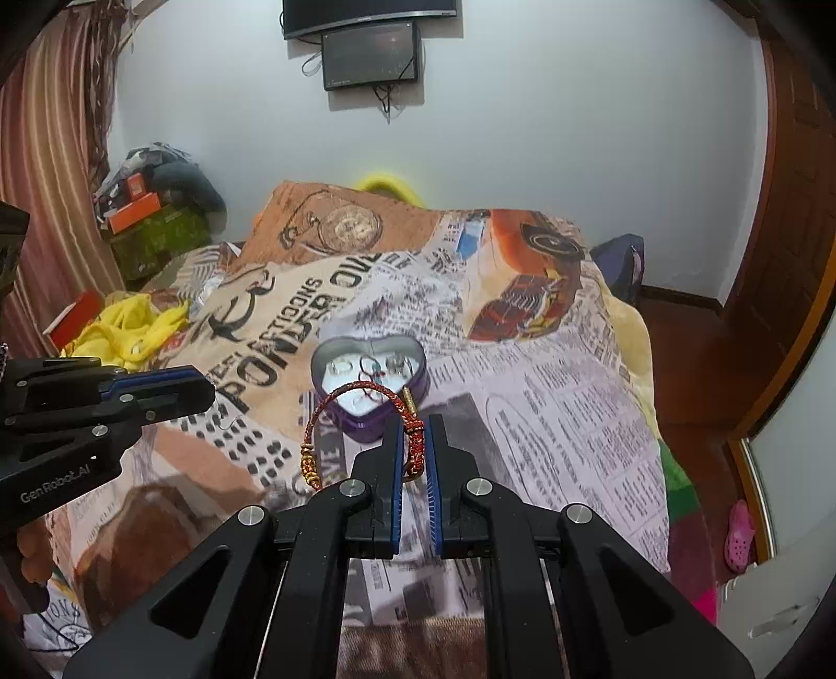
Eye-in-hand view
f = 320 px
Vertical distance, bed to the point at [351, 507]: 12.6 cm
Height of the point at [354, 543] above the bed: 12.5 cm
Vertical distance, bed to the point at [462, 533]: 12.6 cm
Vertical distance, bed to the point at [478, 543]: 12.5 cm
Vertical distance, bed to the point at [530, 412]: 0.0 cm
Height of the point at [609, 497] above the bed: 0.0 cm
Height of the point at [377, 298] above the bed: 1.5 cm
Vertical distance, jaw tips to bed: 9.2 cm
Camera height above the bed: 20.1 cm
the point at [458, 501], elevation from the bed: 12.3 cm
